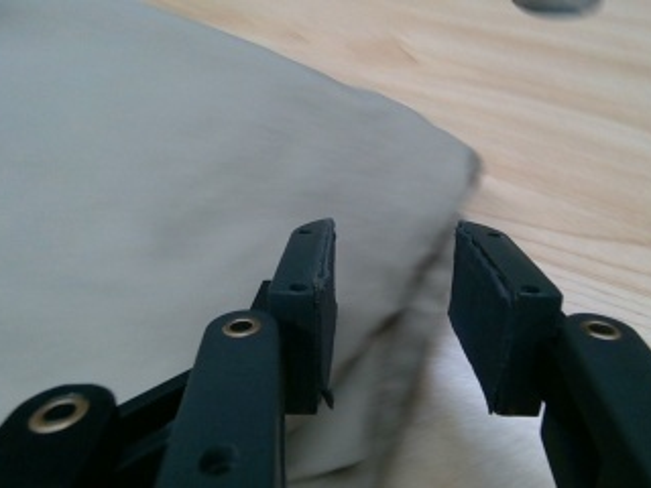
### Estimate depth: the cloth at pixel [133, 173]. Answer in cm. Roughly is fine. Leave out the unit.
20

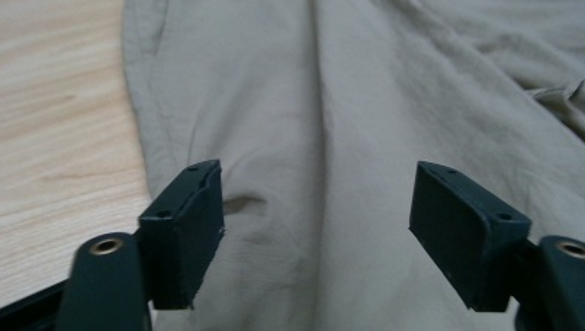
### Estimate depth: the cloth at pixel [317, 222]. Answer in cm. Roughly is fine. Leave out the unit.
17

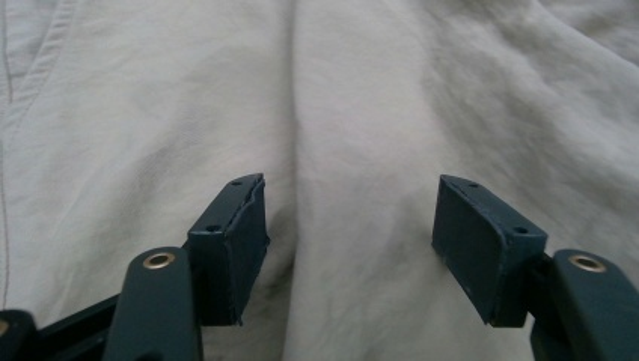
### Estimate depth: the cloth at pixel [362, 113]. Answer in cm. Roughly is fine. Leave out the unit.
16

